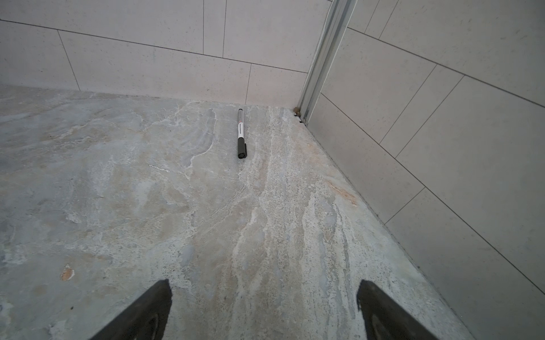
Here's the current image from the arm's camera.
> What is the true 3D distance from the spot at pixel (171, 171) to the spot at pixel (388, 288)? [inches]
11.0 inches
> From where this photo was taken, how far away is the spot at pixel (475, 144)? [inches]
8.4 inches
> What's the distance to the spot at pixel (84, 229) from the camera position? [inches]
6.9 inches
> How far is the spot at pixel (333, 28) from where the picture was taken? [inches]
15.1 inches
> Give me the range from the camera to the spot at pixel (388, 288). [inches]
7.8 inches
